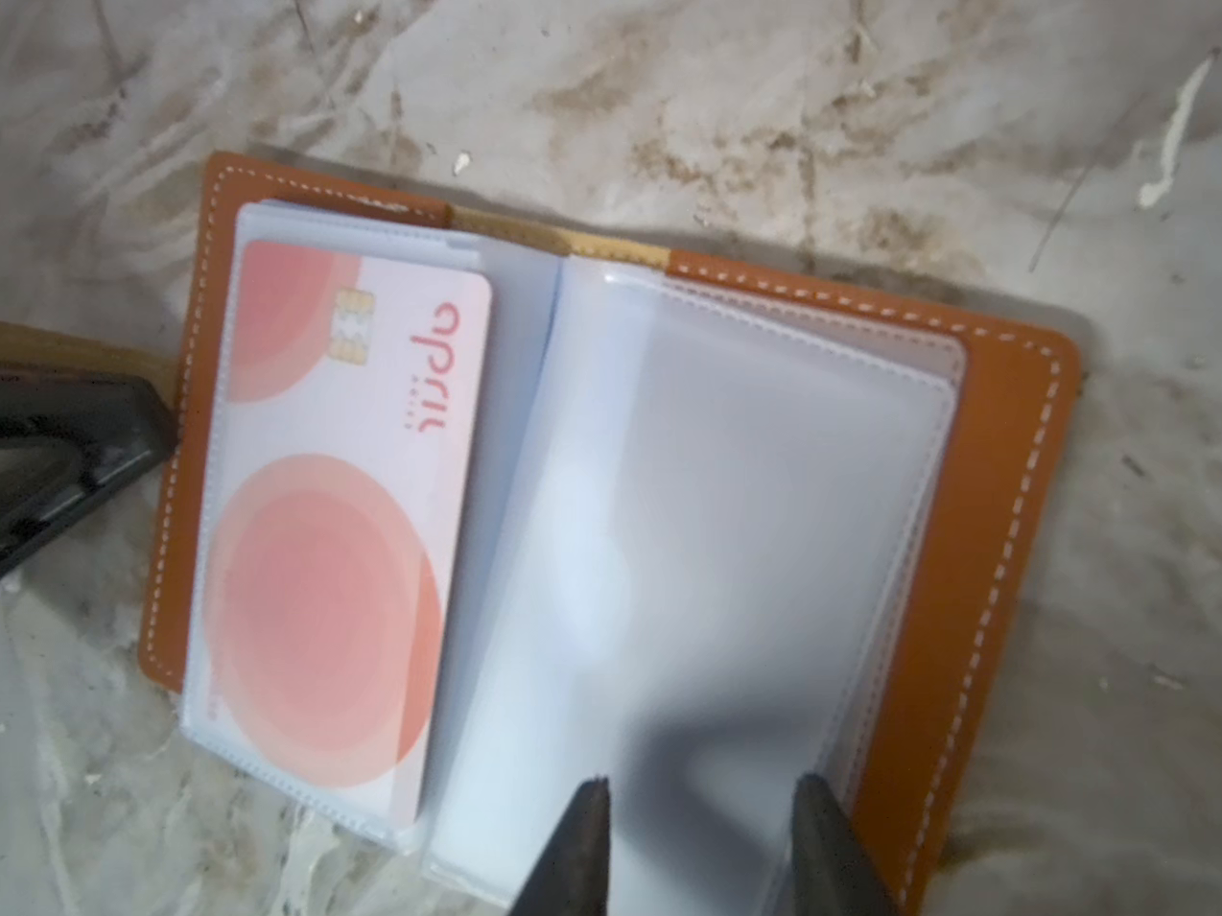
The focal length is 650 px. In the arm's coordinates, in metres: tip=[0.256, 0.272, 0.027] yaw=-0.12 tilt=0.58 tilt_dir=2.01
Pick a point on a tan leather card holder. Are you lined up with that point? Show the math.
Tan leather card holder: pixel (999, 527)
Spot straight below the gripper: (699, 804)
Error right in the picture ≈ 0.041 m
Error up in the picture ≈ 0.040 m
Picture right, in the arm's axes = (cos(yaw), sin(yaw)) = (cos(-0.12), sin(-0.12)) = (0.993, -0.120)
Picture up, in the arm's axes = (-sin(yaw), cos(yaw)) = (0.120, 0.993)
Move = error right × picture right + error up × picture up = 0.041 × (0.993, -0.120) + 0.040 × (0.120, 0.993) = (0.046, 0.035) m
Goal = tip + move = (0.256, 0.272) + (0.046, 0.035) = (0.302, 0.307) m
Distance to move = √(0.046² + 0.035²) = 0.058 m
Lined up (within 0.02 m)? 0.058 ≥ 0.02, so no
